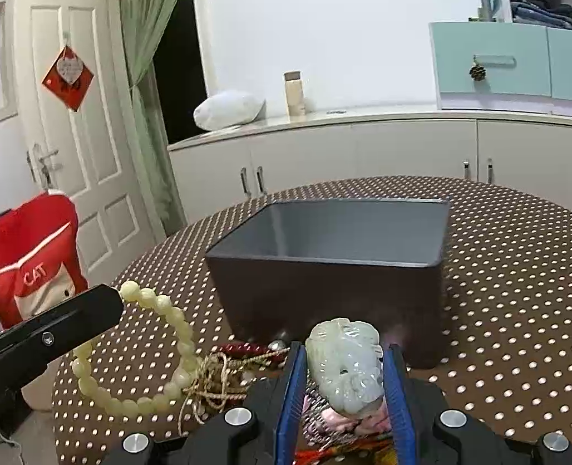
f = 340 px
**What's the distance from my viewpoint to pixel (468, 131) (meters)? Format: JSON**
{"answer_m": 0.845}

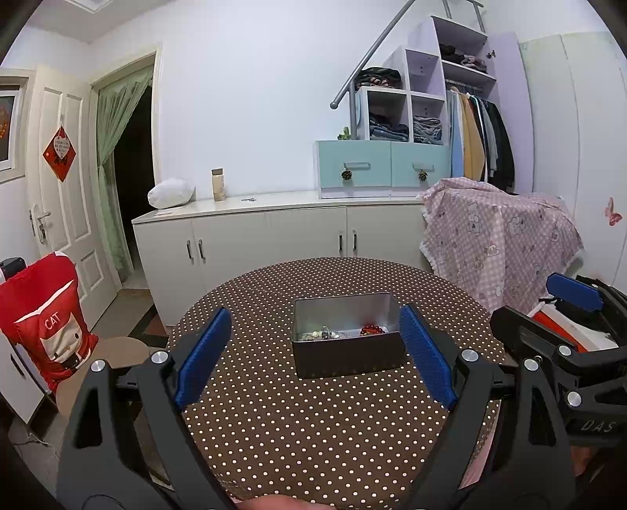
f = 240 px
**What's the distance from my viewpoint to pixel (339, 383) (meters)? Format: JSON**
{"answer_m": 0.262}

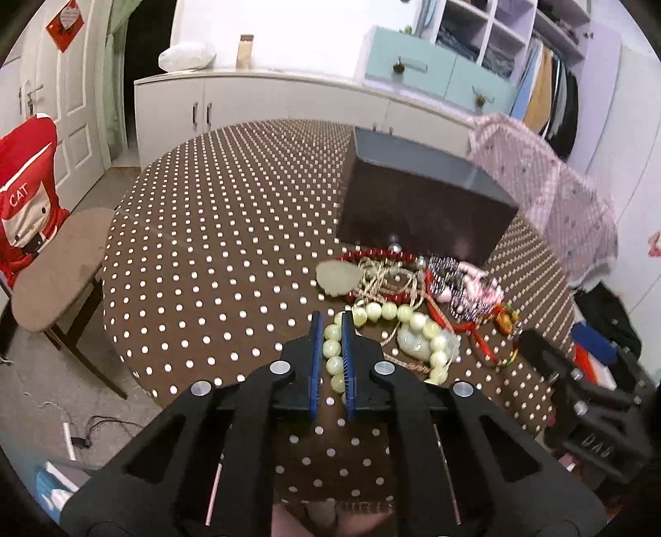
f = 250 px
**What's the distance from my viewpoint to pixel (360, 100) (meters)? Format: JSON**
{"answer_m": 0.847}

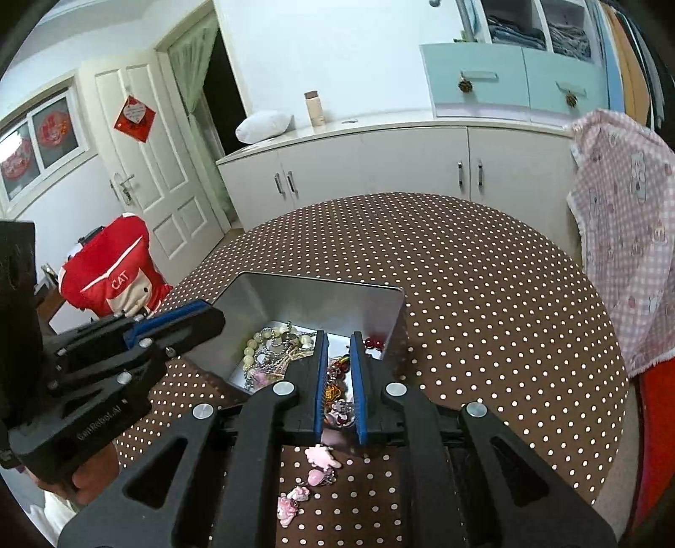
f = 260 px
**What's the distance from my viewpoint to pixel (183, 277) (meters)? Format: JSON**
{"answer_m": 1.793}

